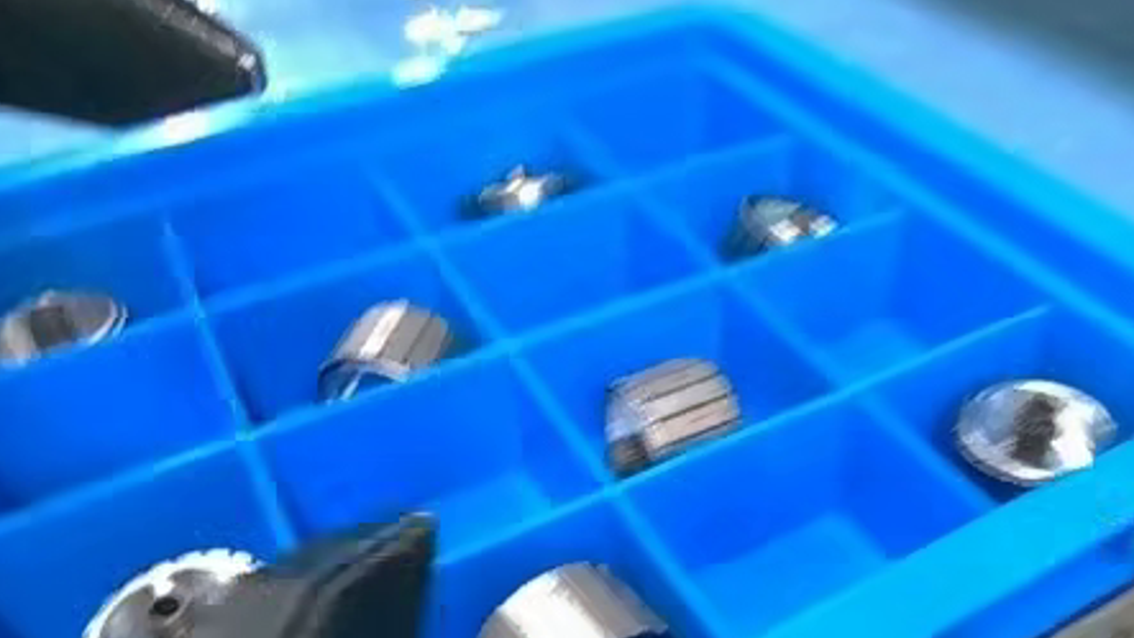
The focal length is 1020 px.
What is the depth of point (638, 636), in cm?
16.3
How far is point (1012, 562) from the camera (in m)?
0.148
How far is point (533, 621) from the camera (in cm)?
16.6
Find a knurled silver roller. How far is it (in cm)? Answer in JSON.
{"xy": [677, 403], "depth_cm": 20.5}
